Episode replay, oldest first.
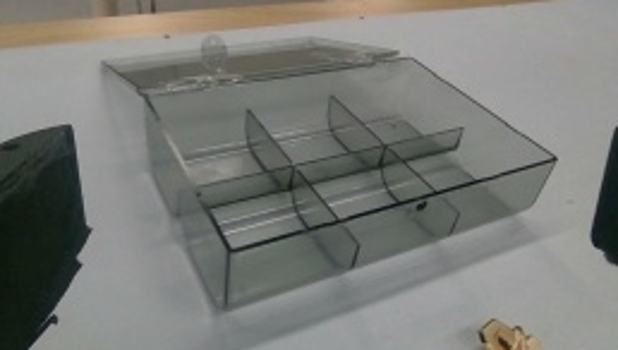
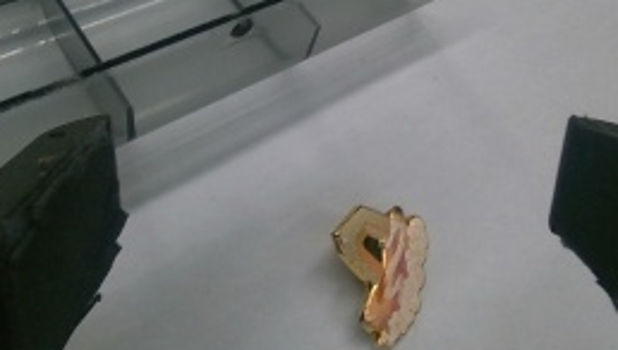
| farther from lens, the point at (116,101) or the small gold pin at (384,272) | the small gold pin at (384,272) |
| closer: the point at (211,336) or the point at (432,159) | the point at (211,336) |
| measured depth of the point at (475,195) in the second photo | 16 cm |
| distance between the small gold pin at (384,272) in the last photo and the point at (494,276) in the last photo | 4 cm |
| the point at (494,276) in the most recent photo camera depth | 15 cm |
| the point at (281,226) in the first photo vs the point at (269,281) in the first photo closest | the point at (269,281) in the first photo |
